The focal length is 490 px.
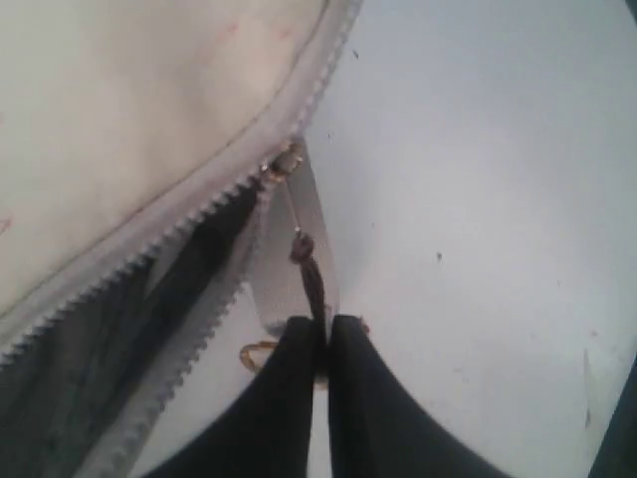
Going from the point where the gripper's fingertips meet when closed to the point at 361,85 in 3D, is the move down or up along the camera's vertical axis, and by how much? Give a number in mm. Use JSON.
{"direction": "up", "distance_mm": 100}

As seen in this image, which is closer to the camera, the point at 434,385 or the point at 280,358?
the point at 280,358

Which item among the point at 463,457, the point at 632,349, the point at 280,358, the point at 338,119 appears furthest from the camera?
the point at 632,349

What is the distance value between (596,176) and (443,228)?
0.154m

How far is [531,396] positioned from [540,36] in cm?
23.2

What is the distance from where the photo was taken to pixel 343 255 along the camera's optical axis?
23.2 cm

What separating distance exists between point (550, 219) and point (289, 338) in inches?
10.29

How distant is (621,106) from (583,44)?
0.188 feet

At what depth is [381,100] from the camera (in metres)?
0.259

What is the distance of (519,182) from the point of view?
301 mm

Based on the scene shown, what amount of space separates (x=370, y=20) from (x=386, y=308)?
0.152 metres

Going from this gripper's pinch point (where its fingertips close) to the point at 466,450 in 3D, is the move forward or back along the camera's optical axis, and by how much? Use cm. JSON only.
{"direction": "back", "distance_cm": 5.2}

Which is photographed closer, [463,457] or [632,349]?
[463,457]

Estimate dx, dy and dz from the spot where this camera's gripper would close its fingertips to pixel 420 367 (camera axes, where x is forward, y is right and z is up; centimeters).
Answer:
(12.4, 5.0, -4.3)

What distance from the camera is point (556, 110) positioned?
13.04 inches

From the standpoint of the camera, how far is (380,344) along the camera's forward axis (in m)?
0.235

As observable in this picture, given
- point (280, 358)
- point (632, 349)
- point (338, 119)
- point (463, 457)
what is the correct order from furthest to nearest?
point (632, 349), point (338, 119), point (280, 358), point (463, 457)

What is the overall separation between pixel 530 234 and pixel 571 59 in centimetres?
14.0

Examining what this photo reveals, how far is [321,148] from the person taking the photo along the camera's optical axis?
236mm

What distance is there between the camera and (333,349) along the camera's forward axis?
0.327 ft

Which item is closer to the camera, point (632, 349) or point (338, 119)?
point (338, 119)

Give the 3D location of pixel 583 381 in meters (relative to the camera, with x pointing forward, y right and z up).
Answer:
(0.306, 0.165, -0.102)

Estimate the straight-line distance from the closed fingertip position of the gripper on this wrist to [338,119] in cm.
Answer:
14.8

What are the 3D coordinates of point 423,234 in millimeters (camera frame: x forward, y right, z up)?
(257, 56, -9)

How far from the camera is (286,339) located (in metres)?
0.101

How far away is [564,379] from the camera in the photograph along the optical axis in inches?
11.71

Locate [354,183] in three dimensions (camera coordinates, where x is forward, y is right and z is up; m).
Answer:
(0.242, 0.019, 0.016)
